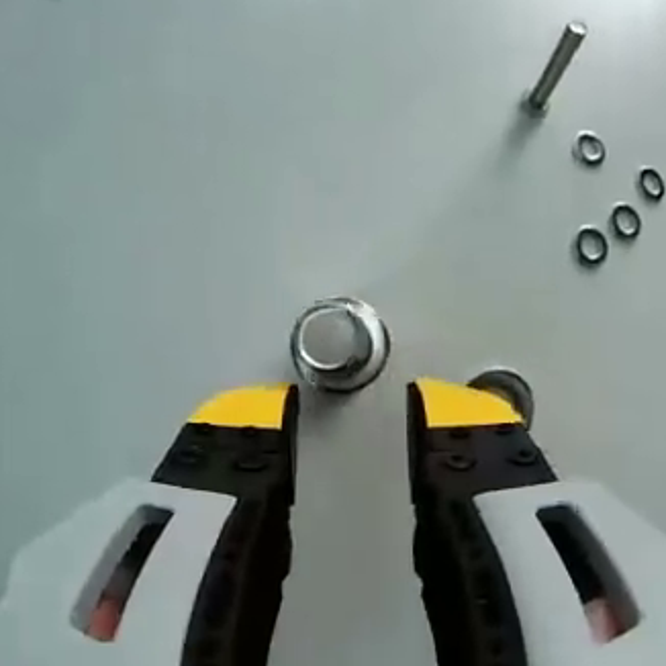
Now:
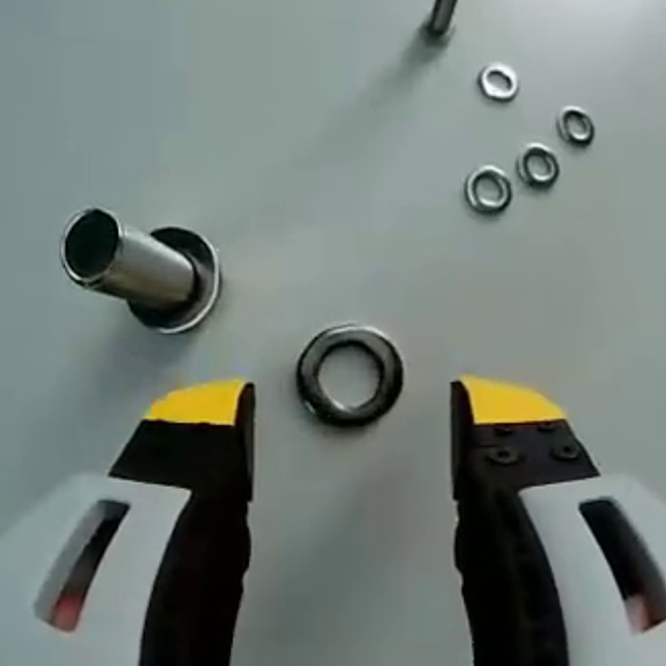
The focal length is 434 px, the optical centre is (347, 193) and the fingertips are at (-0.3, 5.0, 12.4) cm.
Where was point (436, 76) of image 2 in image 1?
[537, 145]
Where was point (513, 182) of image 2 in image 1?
[607, 237]
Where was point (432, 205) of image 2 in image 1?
[547, 262]
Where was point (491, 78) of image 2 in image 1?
[581, 143]
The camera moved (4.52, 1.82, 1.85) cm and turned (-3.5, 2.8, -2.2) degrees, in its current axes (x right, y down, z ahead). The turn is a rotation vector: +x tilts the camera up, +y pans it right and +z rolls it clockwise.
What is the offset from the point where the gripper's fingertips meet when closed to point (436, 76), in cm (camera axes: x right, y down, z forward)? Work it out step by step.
In image 1: (537, 145)
Lens distortion: too large to triangulate
Depth ~ 17.9 cm
Right of the camera ~ 3.8 cm
Down from the camera ~ -5.0 cm
Offset = (right, down, depth) - fingertips = (3.8, -5.0, 17.9) - (-0.3, 5.0, 12.4) = (4.1, -10.0, 5.5) cm
Between the fingers? no
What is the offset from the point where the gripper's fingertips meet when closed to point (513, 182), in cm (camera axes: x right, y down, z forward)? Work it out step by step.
In image 1: (607, 237)
Lens distortion: too large to triangulate
Depth ~ 16.4 cm
Right of the camera ~ 6.6 cm
Down from the camera ~ -0.4 cm
Offset = (right, down, depth) - fingertips = (6.6, -0.4, 16.4) - (-0.3, 5.0, 12.4) = (6.9, -5.4, 4.0) cm
Between the fingers? no
